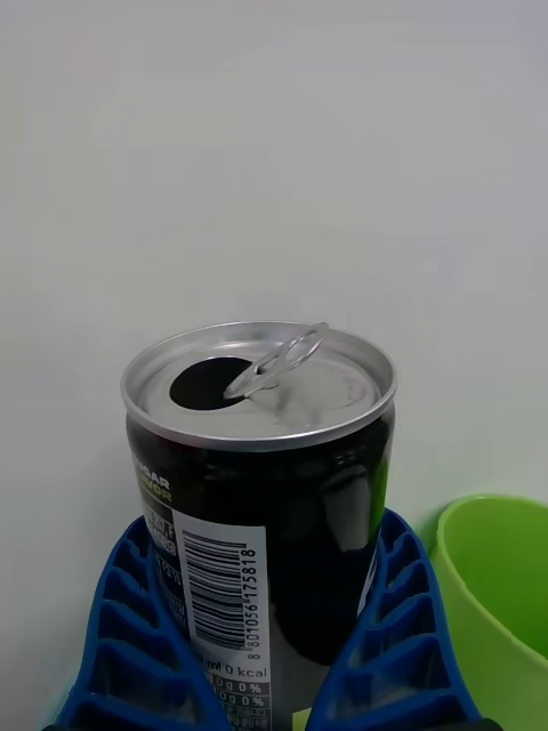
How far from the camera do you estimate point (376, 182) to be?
0.20m

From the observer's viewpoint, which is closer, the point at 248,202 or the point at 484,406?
the point at 248,202

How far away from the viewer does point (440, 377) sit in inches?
10.70

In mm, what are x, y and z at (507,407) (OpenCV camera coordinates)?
(166, 28, 315)

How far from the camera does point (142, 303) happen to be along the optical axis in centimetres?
18.4

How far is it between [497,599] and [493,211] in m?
0.30

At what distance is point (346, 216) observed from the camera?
20.5 centimetres

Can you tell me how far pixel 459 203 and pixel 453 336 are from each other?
0.07 metres

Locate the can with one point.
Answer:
(257,503)

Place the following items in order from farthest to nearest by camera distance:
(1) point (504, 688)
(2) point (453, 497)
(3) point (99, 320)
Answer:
(2) point (453, 497), (1) point (504, 688), (3) point (99, 320)

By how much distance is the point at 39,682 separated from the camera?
228mm

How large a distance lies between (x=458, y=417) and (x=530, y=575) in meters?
0.17

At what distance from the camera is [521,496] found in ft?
1.22

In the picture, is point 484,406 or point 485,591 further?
point 485,591

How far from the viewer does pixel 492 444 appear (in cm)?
32.6

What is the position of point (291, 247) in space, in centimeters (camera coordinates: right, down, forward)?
(0.9, -5.4, 19.9)

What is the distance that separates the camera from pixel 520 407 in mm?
321

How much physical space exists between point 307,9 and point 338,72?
0.03 m
